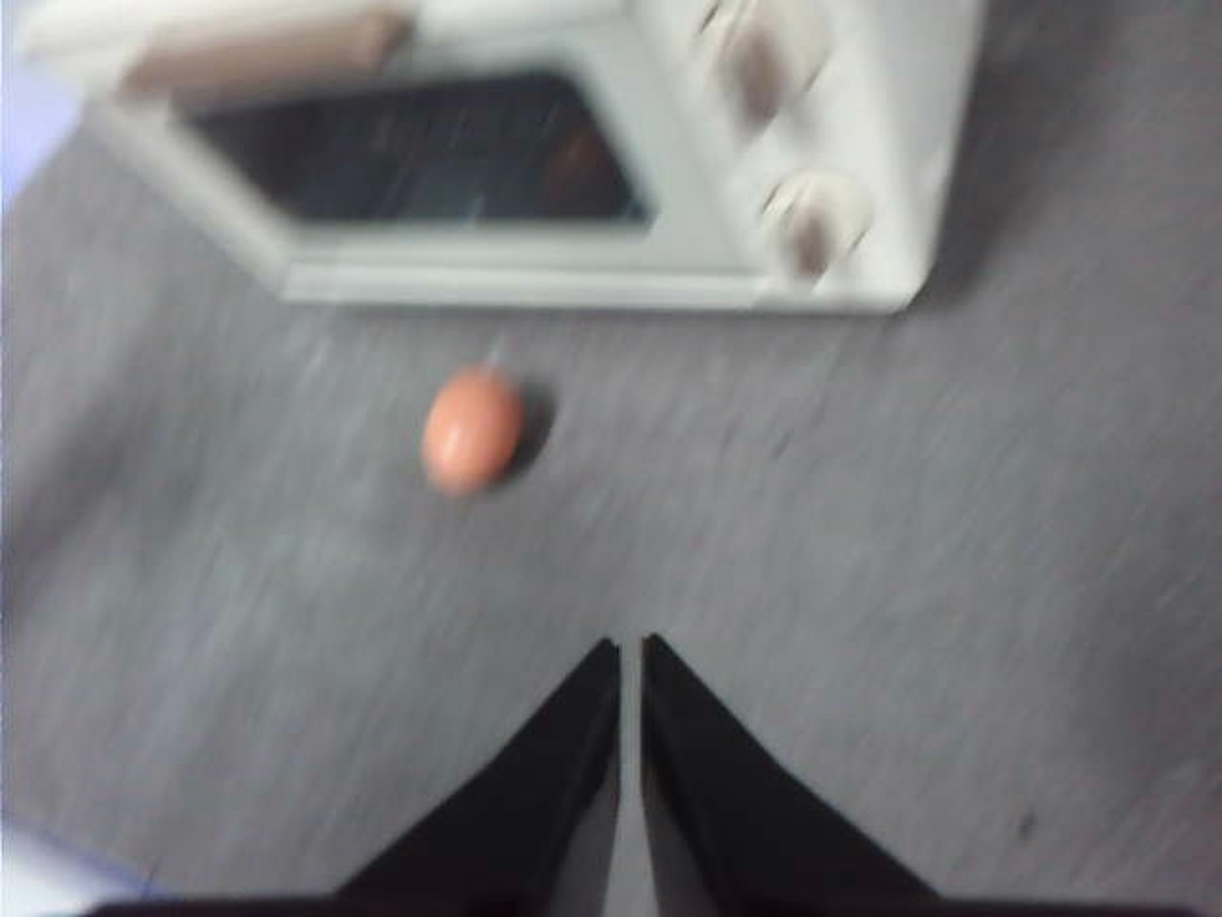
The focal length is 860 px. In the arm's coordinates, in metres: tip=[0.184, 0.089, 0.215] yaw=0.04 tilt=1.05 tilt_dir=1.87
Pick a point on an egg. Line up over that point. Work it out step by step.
Egg: pixel (468, 432)
Spot straight below the gripper: (879, 893)
Offset right in the image ≈ -0.142 m
Offset up in the image ≈ 0.186 m
Image right, in the arm's axes = (cos(yaw), sin(yaw)) = (cos(0.04), sin(0.04)) = (0.999, 0.040)
Image up, in the arm's axes = (-sin(yaw), cos(yaw)) = (-0.040, 0.999)
Move = offset right × image right + offset up × image up = -0.142 × (0.999, 0.040) + 0.186 × (-0.040, 0.999) = (-0.149, 0.180) m
Target = tip + move = (0.184, 0.089) + (-0.149, 0.180) = (0.035, 0.269) m
Distance to move = √((-0.149)² + 0.180²) = 0.234 m
Already lined up (within 0.02 m)? 0.234 ≥ 0.02, so no
